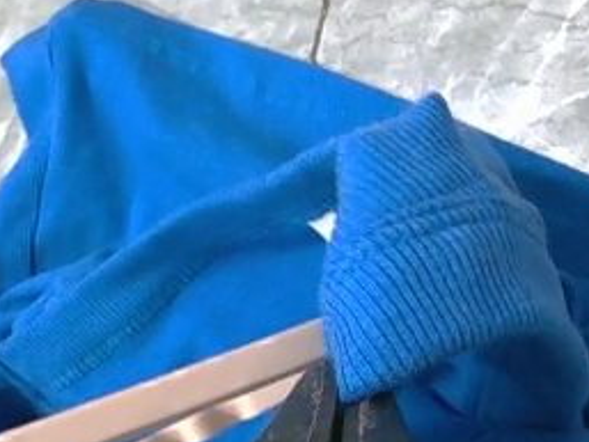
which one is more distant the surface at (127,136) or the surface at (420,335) The farther one is the surface at (127,136).
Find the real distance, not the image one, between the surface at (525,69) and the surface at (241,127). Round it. That's roughly 4 in.
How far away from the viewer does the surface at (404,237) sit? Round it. Approximately 6 in.
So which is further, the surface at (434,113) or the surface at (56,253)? The surface at (56,253) sits farther back.
